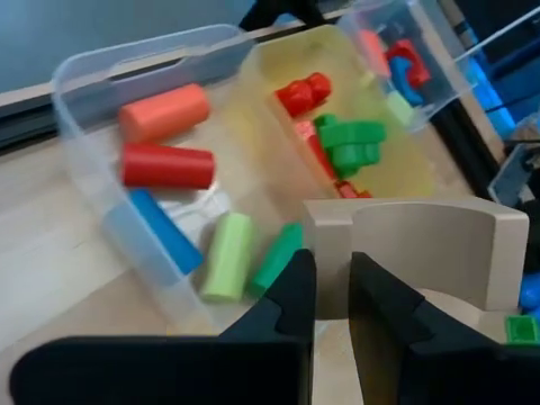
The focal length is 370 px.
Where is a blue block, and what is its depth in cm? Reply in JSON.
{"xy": [399, 63], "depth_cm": 45.3}
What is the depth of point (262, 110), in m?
0.281
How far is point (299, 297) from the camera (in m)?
0.075
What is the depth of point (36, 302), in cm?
20.8
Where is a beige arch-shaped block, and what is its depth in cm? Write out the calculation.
Pixel: (447, 243)
Opposite edges: (316, 260), (524, 251)
Size in pixels = sqrt((524 - 316)^2 + (260 - 251)^2) = 208 px
Physical size: about 6.1 cm
Depth = focal length * physical size / size in pixels = 370 * 6.1 / 208 = 10.9 cm
